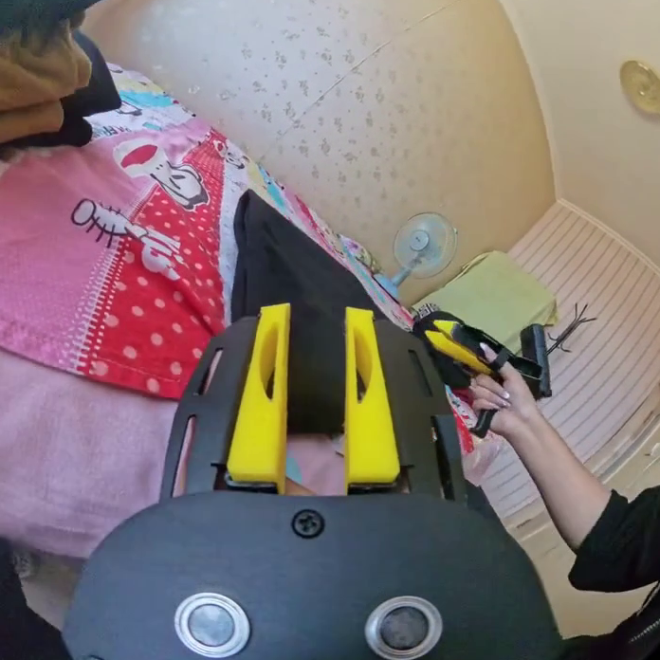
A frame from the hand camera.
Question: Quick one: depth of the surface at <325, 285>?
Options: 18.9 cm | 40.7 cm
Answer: 40.7 cm

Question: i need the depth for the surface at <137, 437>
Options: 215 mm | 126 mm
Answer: 126 mm

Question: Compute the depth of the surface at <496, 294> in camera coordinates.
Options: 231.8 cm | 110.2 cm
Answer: 231.8 cm

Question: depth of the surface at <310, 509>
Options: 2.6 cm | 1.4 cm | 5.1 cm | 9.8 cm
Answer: 5.1 cm

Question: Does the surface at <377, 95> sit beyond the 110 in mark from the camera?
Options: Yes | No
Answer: No

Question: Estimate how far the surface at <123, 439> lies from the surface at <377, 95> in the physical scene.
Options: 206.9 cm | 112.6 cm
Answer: 206.9 cm

